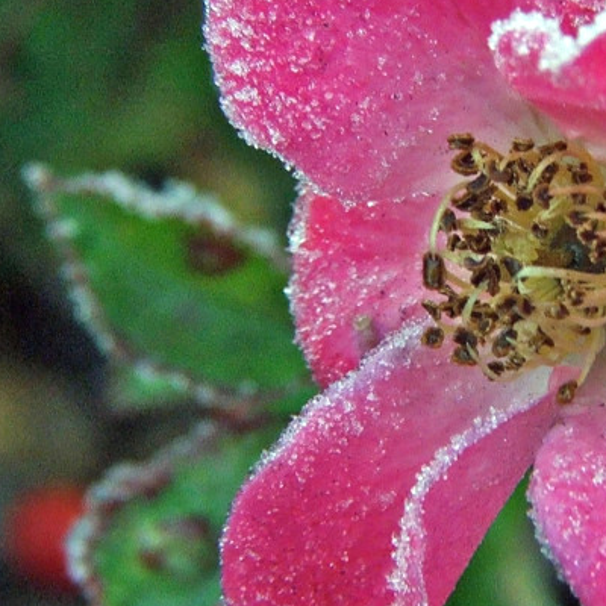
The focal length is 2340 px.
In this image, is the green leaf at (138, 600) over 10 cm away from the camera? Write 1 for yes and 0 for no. 1
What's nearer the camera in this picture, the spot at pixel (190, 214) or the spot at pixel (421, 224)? The spot at pixel (421, 224) is nearer the lens.
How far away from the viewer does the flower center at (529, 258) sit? That's 13.3 cm.
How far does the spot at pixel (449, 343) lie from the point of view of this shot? It's 13.5 cm away.
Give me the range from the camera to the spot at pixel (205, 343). It's roughly 16.1 cm from the lens.
